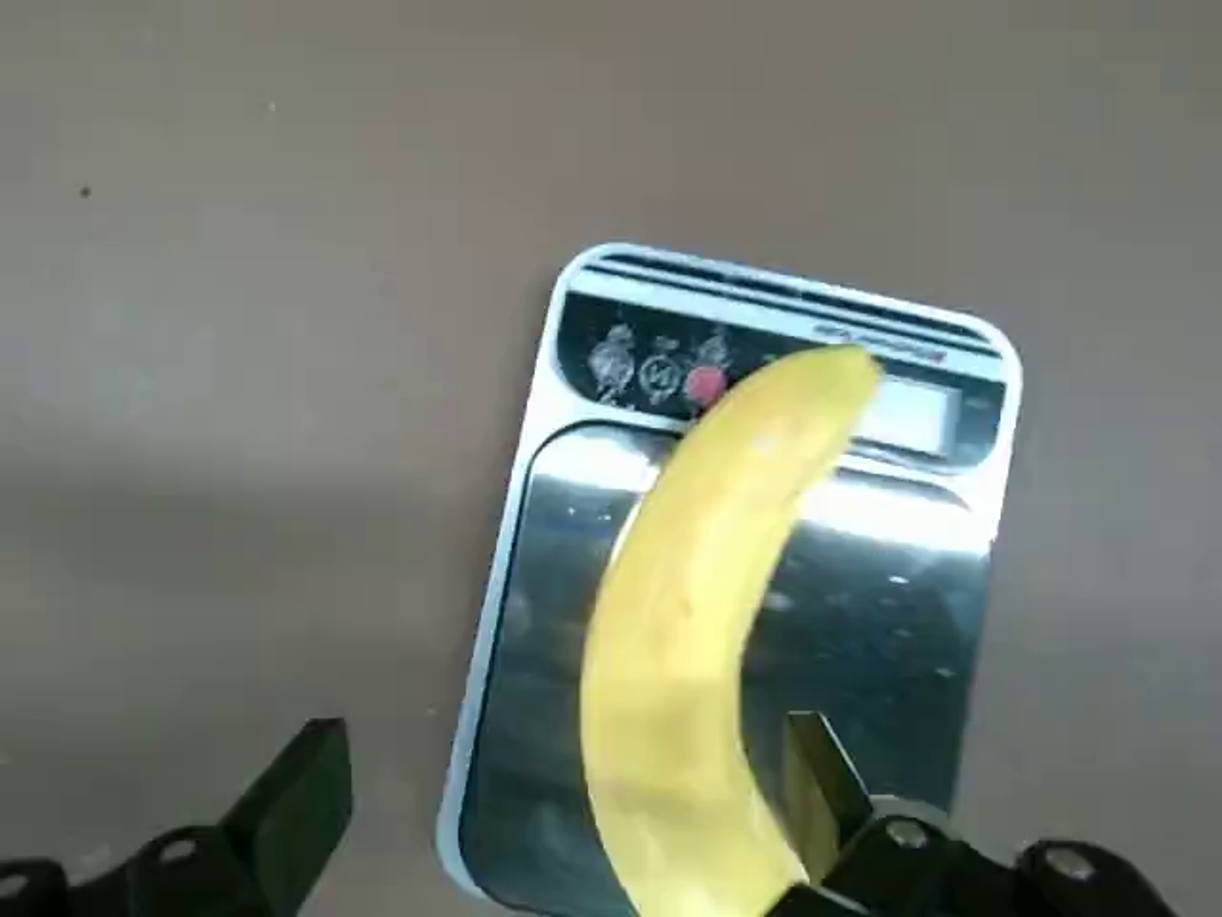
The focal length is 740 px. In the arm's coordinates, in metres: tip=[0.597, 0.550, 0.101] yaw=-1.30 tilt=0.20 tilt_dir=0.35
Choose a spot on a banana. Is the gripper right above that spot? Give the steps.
Banana: pixel (695, 610)
Spot straight below the gripper: (583, 683)
Error right in the image ≈ 0.028 m
Error up in the image ≈ 0.020 m
Image right, in the arm's axes = (cos(yaw), sin(yaw)) = (cos(-1.30), sin(-1.30)) = (0.267, -0.964)
Image up, in the arm's axes = (-sin(yaw), cos(yaw)) = (0.964, 0.267)
Move = error right × image right + error up × image up = 0.028 × (0.267, -0.964) + 0.020 × (0.964, 0.267) = (0.027, -0.022) m
Goal = tip + move = (0.597, 0.550) + (0.027, -0.022) = (0.624, 0.528) m
Distance to move = √(0.027² + (-0.022)²) = 0.035 m
Lined up (within 0.02 m)? 0.035 ≥ 0.02, so no
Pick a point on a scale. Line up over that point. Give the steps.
Scale: pixel (571, 575)
Spot straight below the gripper: (583, 683)
Error right in the image ≈ -0.005 m
Error up in the image ≈ 0.026 m
Image right, in the arm's axes = (cos(yaw), sin(yaw)) = (cos(-1.30), sin(-1.30)) = (0.267, -0.964)
Image up, in the arm's axes = (-sin(yaw), cos(yaw)) = (0.964, 0.267)
Move = error right × image right + error up × image up = -0.005 × (0.267, -0.964) + 0.026 × (0.964, 0.267) = (0.024, 0.012) m
Goal = tip + move = (0.597, 0.550) + (0.024, 0.012) = (0.621, 0.562) m
Distance to move = √(0.024² + 0.012²) = 0.027 m
Lined up before the move (within 0.02 m)? 0.027 ≥ 0.02, so no
